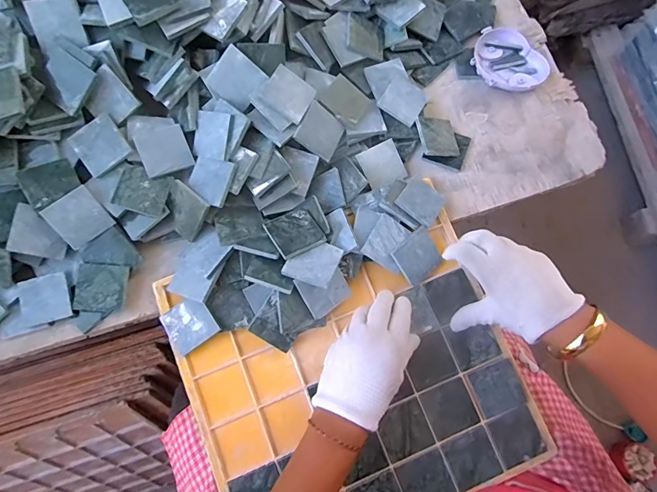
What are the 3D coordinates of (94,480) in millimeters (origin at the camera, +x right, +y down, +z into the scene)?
(-372, 377, 679)

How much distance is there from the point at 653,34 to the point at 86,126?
1.072 metres

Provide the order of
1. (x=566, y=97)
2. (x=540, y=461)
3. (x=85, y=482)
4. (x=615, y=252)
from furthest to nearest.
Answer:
(x=615, y=252)
(x=85, y=482)
(x=566, y=97)
(x=540, y=461)

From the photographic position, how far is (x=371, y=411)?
0.353m

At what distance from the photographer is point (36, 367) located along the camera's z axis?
0.574m

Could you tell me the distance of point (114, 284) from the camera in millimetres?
448

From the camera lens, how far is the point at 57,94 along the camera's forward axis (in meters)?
0.427

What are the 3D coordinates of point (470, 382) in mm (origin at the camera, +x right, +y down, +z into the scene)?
(150, 143, 418)

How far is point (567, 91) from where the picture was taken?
19.84 inches

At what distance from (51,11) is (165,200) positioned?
21.0 cm

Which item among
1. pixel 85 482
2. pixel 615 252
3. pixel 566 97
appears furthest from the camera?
pixel 615 252

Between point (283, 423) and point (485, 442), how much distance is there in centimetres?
20.8

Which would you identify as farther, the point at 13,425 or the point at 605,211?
the point at 605,211

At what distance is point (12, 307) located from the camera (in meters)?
0.442

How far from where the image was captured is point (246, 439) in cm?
42.0

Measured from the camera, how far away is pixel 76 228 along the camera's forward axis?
0.435 m

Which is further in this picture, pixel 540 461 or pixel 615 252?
pixel 615 252

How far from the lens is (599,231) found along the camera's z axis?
92.8 centimetres

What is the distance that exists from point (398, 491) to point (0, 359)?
427 mm

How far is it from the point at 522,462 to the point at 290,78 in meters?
0.469

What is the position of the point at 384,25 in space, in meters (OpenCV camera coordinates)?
(0.072, -0.275, 0.503)

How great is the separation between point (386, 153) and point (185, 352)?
1.014ft

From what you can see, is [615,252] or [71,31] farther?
[615,252]
